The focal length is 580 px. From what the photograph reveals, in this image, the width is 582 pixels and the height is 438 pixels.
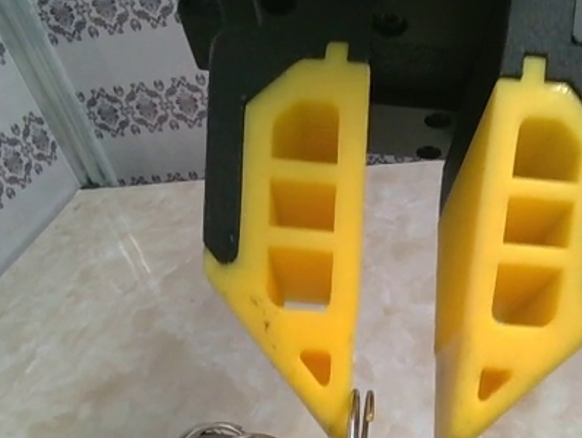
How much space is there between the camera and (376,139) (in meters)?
0.149

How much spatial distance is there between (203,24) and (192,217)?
1.831 ft

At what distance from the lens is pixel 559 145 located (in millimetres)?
94

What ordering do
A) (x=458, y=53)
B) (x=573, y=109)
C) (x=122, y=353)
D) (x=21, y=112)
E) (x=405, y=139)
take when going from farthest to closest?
(x=21, y=112) → (x=122, y=353) → (x=405, y=139) → (x=458, y=53) → (x=573, y=109)

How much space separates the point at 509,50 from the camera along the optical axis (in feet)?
0.302

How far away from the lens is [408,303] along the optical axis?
0.468m

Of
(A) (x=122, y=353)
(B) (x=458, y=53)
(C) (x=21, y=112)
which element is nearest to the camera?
(B) (x=458, y=53)

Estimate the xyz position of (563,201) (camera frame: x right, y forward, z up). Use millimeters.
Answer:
(44, 90, 3)

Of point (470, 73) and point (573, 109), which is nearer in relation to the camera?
point (573, 109)

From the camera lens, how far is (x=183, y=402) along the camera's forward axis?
1.446 ft

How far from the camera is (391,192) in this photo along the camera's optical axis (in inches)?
24.47

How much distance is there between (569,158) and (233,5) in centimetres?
6.7

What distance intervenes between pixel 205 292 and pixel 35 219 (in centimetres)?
34.9

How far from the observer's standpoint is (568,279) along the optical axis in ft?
0.292

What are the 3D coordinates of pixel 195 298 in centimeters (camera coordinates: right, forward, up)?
(-9.0, 54.9, -7.5)

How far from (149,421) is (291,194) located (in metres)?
0.385

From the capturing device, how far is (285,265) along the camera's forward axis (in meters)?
0.100

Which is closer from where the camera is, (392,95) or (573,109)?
(573,109)

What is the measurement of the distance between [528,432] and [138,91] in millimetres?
649

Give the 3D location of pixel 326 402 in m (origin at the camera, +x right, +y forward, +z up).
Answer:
(0.006, 0.092, -0.030)

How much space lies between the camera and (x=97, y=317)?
562 mm

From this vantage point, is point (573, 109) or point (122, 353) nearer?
point (573, 109)

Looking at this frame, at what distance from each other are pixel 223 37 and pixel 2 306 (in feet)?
1.990
